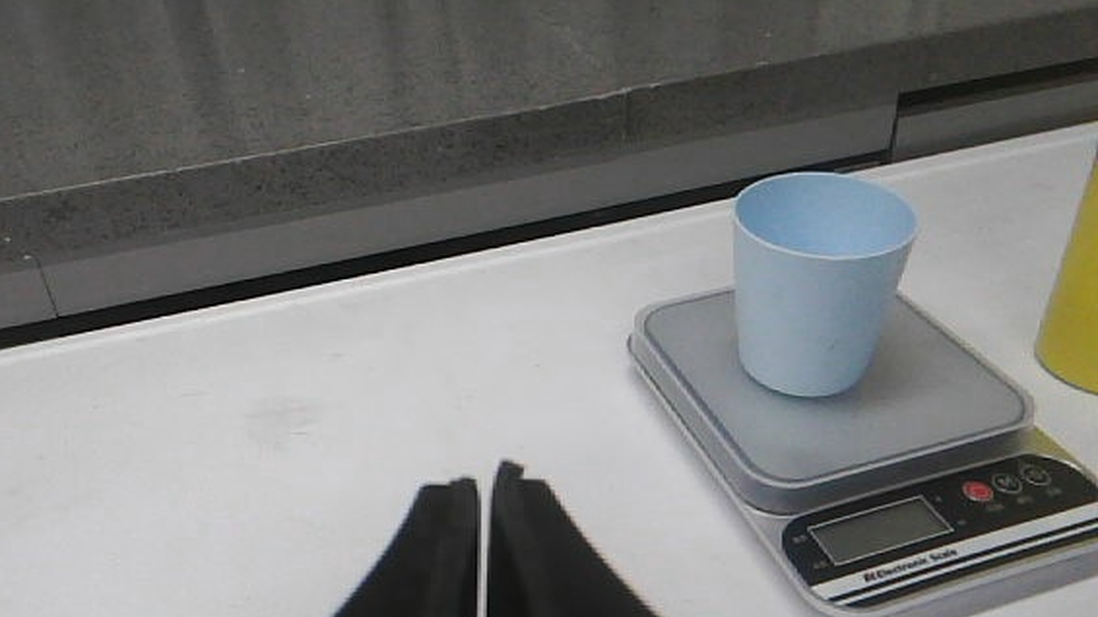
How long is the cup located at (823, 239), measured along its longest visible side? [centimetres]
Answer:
Roughly 10.0 centimetres
